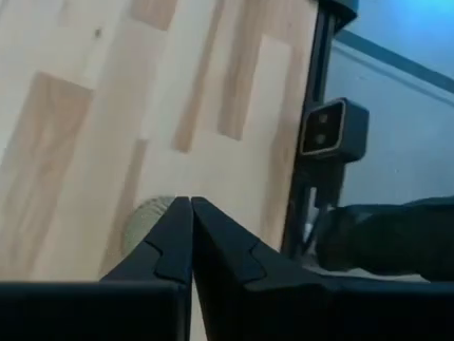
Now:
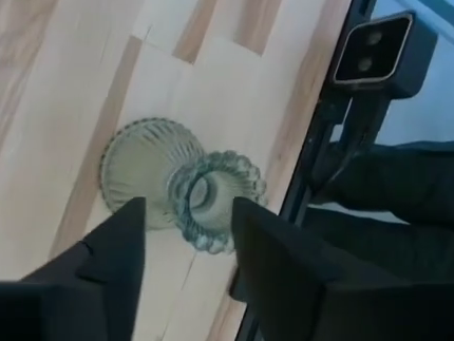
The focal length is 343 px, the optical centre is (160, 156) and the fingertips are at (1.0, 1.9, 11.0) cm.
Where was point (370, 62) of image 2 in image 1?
[323, 137]
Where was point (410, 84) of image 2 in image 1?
[355, 150]
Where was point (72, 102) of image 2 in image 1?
[98, 192]
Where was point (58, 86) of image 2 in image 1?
[87, 181]
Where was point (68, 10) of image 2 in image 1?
[90, 126]
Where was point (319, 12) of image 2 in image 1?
[281, 100]
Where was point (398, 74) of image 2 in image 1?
[344, 144]
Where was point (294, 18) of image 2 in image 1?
[261, 108]
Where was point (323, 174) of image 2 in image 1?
[308, 231]
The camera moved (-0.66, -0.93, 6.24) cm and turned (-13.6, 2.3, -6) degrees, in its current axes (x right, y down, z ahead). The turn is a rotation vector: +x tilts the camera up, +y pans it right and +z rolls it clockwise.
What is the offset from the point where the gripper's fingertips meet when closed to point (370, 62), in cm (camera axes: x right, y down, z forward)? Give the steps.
Same point in image 1: (323, 137)
Lens distortion: small
With the camera's turn undone = (323, 137) rotated by (13.6, -2.3, 6) degrees = (317, 71)
Parallax in x = 317 − 370 = -53 px
Pixels from centre = 317 − 160 = 157 px
Depth = (focal length × move right − pixels from centre × move ahead) ÷ parallax = (343 × (-0.66) − 157 × 6.24) ÷ (-53) = (-226.38 − 979.68) ÷ (-53) = -1206.06 ÷ (-53) = 22.8 cm
Right of the camera = (x − centre x) × depth ÷ focal length = (370 − 160) × 22.8 ÷ 343 = 14.0 cm
Down from the camera = (y − centre y) × depth ÷ focal length = (62 − 156) × 22.8 ÷ 343 = -6.2 cm
Offset = (right, down, depth) − fingertips = (14.0, -6.2, 22.8) − (1.0, 1.9, 11.0) = (13.0, -8.1, 11.8) cm
Between the fingers? no
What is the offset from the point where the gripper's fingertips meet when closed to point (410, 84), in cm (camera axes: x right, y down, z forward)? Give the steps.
Same point in image 1: (355, 150)
Lens distortion: small
With the camera's turn undone = (355, 150) rotated by (13.6, -2.3, 6) degrees = (346, 88)
Parallax in x = 346 − 410 = -64 px
Pixels from centre = 346 − 160 = 186 px
Depth = (focal length × move right − pixels from centre × move ahead) ÷ parallax = (343 × (-0.66) − 186 × 6.24) ÷ (-64) = (-226.38 − 1160.64) ÷ (-64) = -1387.02 ÷ (-64) = 21.7 cm
Right of the camera ≈ 16.0 cm
Down from the camera ≈ -4.6 cm
Offset = (right, down, depth) − fingertips = (16.0, -4.6, 21.7) − (1.0, 1.9, 11.0) = (15.0, -6.5, 10.7) cm
Between the fingers? no
